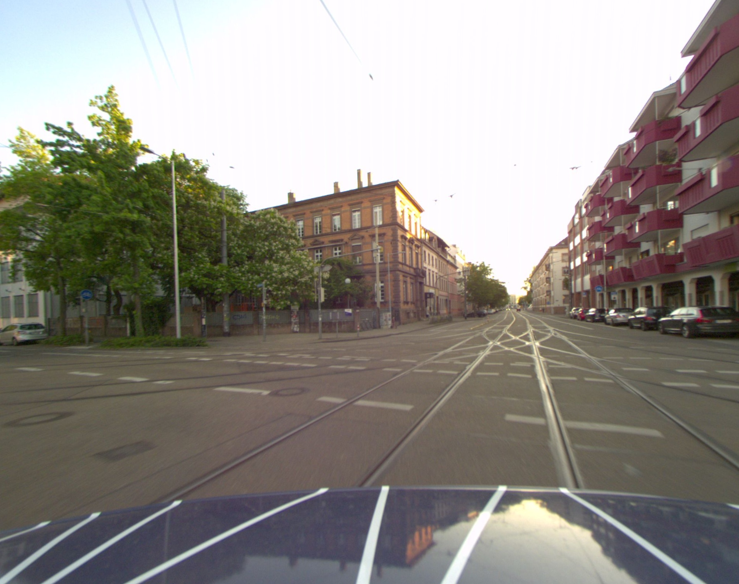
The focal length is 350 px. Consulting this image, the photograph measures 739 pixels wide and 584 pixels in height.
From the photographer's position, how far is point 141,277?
762 inches

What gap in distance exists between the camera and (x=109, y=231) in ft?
59.1

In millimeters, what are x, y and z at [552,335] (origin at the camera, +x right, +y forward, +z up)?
(10175, 18541, -2443)

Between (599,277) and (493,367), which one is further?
(599,277)

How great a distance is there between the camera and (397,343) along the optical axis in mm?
17751

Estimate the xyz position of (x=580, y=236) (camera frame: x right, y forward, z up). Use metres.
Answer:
(32.34, 51.88, 8.28)

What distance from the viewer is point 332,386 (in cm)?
776

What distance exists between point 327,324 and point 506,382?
19643 mm

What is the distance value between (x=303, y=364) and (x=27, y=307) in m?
41.2

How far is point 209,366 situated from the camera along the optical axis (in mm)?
11766

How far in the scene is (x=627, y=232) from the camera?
90.3ft

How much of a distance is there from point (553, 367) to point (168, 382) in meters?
10.3

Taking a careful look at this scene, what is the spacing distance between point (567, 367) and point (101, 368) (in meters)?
14.9

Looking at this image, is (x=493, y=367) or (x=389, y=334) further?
(x=389, y=334)

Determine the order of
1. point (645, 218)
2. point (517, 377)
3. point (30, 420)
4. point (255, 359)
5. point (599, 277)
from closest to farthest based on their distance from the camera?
point (30, 420), point (517, 377), point (255, 359), point (645, 218), point (599, 277)

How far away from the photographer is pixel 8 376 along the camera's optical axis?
1138 centimetres

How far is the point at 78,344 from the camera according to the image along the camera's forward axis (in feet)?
76.7

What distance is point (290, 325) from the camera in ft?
84.2

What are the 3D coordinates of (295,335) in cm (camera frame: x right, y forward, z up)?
(-509, 2435, -310)

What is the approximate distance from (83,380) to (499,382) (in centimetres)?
1103

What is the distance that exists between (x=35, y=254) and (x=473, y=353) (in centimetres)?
3461

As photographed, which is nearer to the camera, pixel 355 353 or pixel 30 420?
pixel 30 420

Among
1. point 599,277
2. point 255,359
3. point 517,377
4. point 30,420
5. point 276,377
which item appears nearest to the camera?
point 30,420
